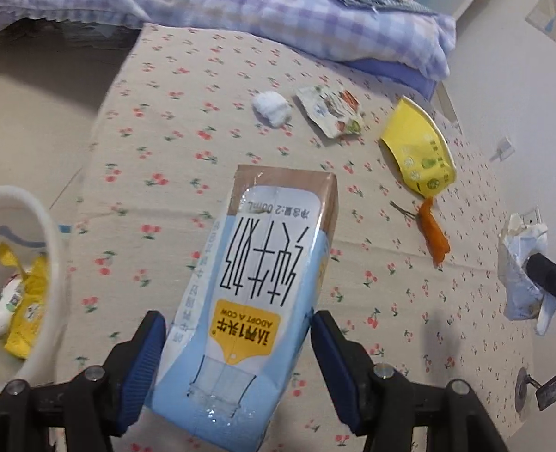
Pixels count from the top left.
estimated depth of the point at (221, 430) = 86 millimeters
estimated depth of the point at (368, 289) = 241 millimeters
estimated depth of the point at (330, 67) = 383 millimeters
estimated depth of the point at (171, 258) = 189 millimeters
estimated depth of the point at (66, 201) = 456 millimeters
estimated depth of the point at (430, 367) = 235 millimeters
